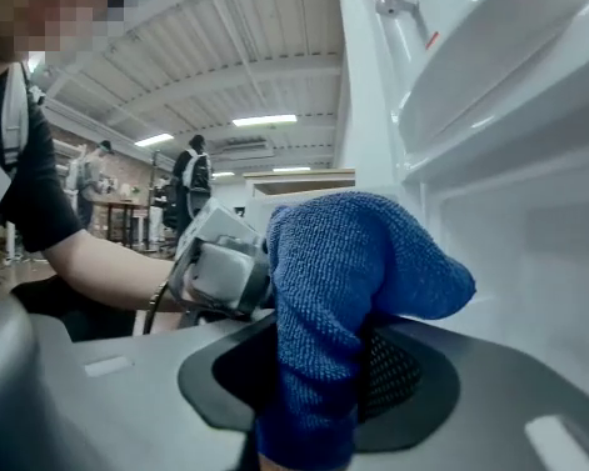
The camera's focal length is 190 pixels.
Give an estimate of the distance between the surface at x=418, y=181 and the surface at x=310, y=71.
125.7 inches
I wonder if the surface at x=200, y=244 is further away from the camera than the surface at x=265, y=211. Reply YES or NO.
NO
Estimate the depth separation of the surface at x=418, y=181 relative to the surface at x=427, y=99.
3.9 inches
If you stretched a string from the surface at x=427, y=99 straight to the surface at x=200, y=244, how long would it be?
8.9 inches
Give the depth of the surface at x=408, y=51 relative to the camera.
6.9 inches
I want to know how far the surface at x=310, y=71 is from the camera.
90.3 inches
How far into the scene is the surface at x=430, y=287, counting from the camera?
2.6 inches
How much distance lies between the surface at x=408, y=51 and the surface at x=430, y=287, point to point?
13.2 inches
